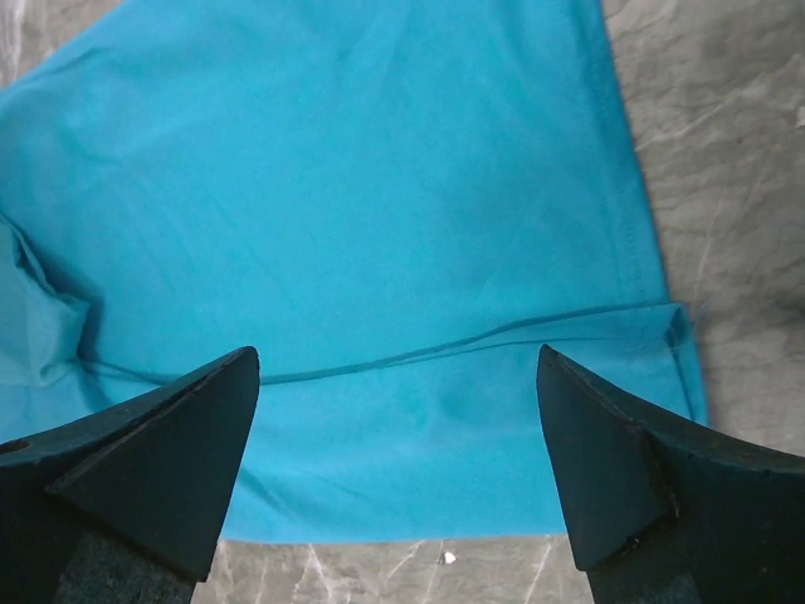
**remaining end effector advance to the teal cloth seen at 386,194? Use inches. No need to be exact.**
4

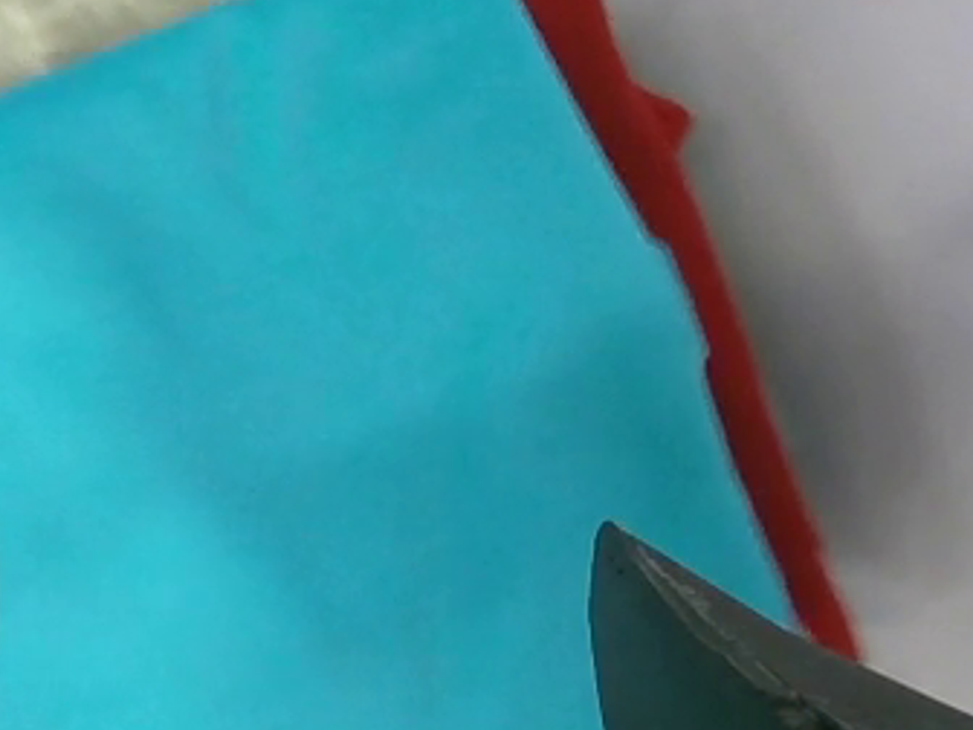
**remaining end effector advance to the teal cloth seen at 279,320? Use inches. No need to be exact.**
4

